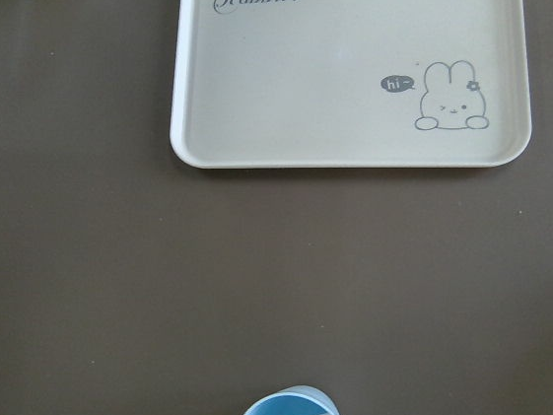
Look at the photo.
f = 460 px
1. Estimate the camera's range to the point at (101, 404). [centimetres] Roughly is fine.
39 centimetres.
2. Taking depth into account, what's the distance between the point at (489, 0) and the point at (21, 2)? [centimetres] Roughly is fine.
roughly 47 centimetres
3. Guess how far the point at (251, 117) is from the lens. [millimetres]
420 millimetres or so.
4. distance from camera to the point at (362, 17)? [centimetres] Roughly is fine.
Its depth is about 42 centimetres.
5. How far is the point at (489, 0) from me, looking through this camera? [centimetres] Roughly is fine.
About 41 centimetres.
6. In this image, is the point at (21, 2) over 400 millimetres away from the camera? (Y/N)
Y.
